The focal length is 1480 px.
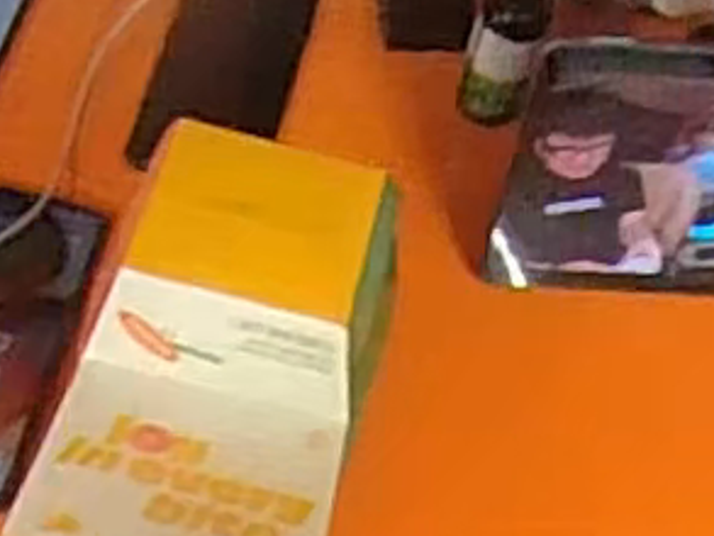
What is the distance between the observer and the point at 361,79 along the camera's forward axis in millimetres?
841

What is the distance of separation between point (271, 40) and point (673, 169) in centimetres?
24.7

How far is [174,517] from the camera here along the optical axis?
521mm

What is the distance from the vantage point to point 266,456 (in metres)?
0.572

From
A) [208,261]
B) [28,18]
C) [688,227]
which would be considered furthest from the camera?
[28,18]

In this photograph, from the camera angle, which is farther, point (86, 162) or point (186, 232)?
point (86, 162)

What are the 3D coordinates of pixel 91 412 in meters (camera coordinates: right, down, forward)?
(-0.102, 0.056, 0.567)

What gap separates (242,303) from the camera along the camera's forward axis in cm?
56.3

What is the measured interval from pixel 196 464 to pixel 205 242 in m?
0.086

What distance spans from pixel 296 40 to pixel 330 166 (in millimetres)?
267

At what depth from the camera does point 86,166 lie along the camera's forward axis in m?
0.788

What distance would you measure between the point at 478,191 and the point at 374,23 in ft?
0.382

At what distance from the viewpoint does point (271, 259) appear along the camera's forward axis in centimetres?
57.2

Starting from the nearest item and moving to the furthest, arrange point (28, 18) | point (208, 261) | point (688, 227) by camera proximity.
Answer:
point (208, 261) → point (688, 227) → point (28, 18)

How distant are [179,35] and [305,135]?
0.322 feet

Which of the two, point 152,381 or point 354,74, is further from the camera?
point 354,74

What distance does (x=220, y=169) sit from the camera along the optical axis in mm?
590

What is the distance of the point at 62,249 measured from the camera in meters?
0.727

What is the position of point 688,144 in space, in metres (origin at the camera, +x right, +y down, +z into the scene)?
(0.156, -0.058, 0.715)

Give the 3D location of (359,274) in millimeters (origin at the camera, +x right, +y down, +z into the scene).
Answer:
(1, 2, 576)

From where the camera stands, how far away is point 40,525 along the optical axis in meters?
0.503

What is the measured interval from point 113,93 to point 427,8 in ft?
0.614
